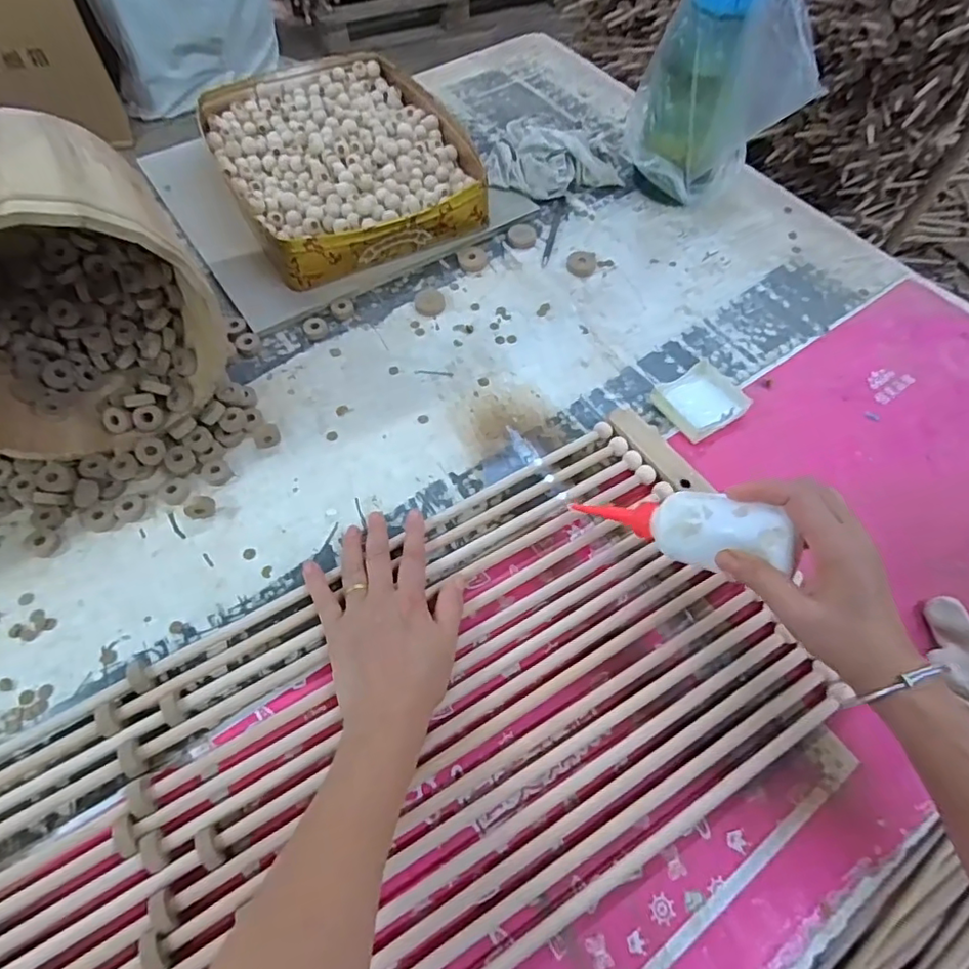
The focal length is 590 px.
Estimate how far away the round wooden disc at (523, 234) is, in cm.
74.4
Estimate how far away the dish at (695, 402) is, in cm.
61.3
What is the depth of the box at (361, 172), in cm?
76.7
